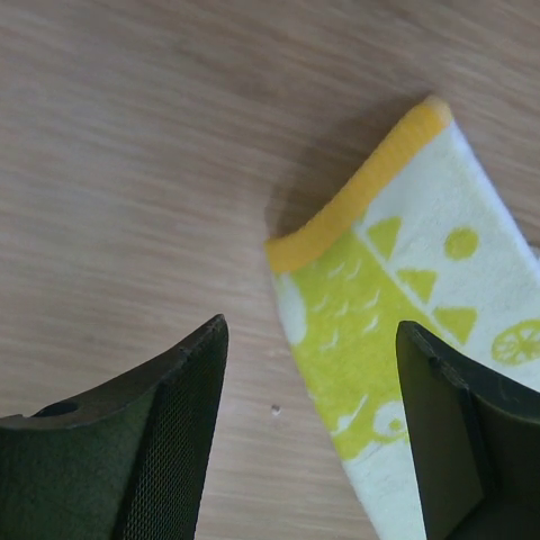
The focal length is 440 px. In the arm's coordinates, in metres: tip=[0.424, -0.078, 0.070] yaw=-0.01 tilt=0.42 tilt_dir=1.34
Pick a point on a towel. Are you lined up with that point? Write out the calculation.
Towel: pixel (417, 241)
Where the gripper would land: (304, 261)
Offset right in the picture ≈ 0.051 m
Offset up in the picture ≈ 0.007 m
Picture right, in the arm's axes = (cos(yaw), sin(yaw)) = (cos(-0.01), sin(-0.01)) = (1.000, -0.010)
Picture up, in the arm's axes = (-sin(yaw), cos(yaw)) = (0.010, 1.000)
Move = offset right · picture right + offset up · picture up = 0.051 · (1.000, -0.010) + 0.007 · (0.010, 1.000) = (0.051, 0.006) m
Goal = tip + move = (0.424, -0.078) + (0.051, 0.006) = (0.475, -0.072) m
Distance to move = √(0.051² + 0.006²) = 0.051 m
Lined up (within 0.02 m)? 0.051 ≥ 0.02, so no
